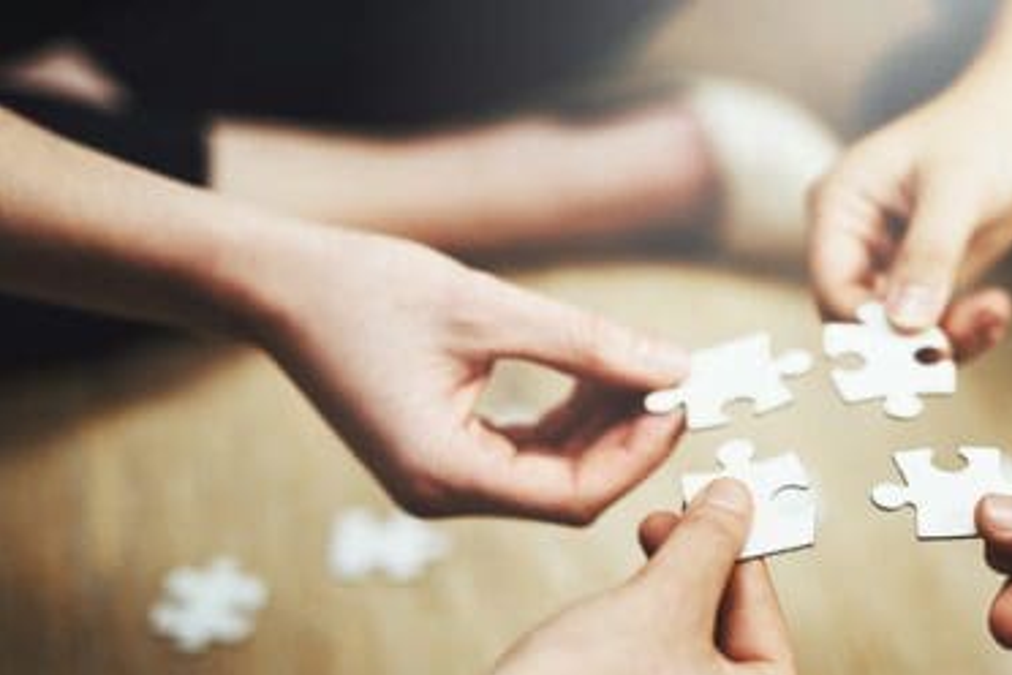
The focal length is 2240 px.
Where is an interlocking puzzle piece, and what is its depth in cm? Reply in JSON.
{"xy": [733, 382], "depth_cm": 60.8}
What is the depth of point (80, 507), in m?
0.73
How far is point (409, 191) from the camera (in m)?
0.79
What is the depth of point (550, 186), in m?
0.81
